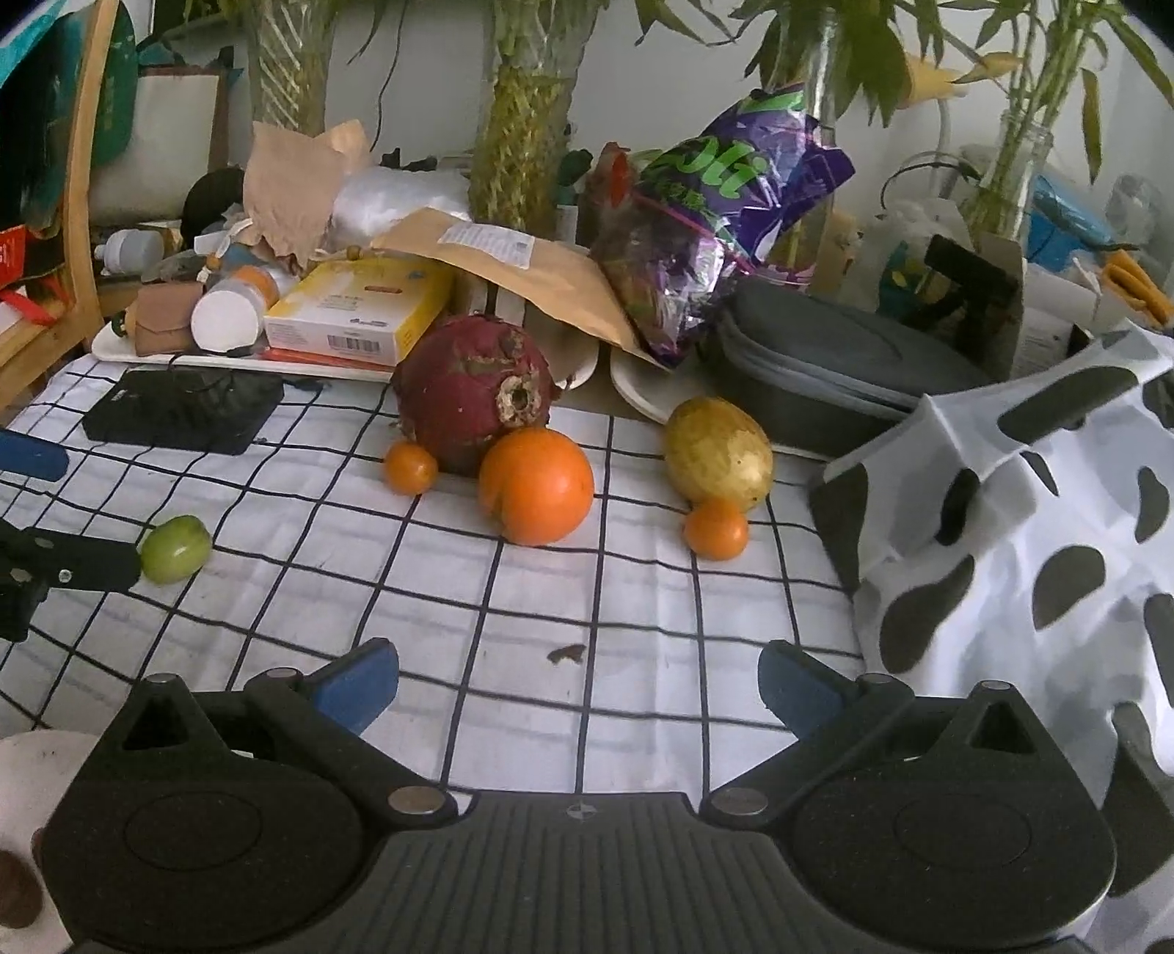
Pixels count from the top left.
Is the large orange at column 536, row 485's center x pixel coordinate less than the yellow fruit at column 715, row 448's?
Yes.
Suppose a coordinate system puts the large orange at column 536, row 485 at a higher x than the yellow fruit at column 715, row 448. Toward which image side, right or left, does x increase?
Left.
